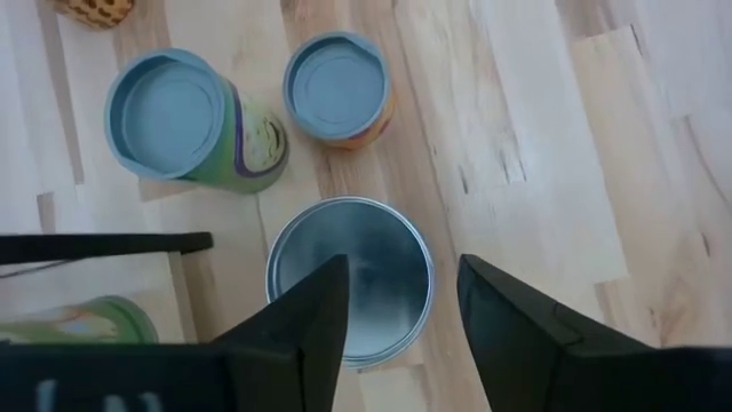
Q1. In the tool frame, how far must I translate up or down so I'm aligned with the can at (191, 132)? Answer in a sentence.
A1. The up/down offset of the can at (191, 132) from the tool axis, in gripper coordinates, is 2.6cm up.

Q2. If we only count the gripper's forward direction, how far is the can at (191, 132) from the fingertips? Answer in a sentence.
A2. Measured along the approach axis, the fingertips are short of the can at (191, 132) by 9.1cm.

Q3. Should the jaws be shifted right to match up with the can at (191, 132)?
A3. No.

